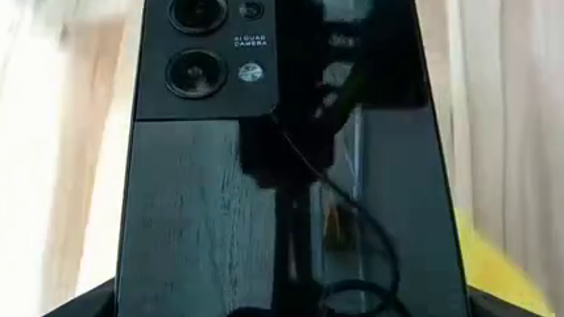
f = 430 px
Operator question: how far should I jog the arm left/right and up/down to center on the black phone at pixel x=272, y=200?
left 4 millimeters and up 29 millimeters
